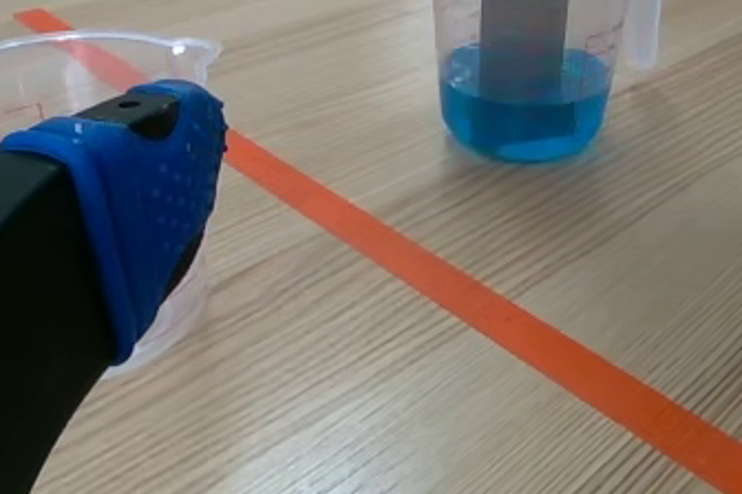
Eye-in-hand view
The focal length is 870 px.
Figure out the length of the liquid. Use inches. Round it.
3 in
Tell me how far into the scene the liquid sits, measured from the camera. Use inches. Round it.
15 in
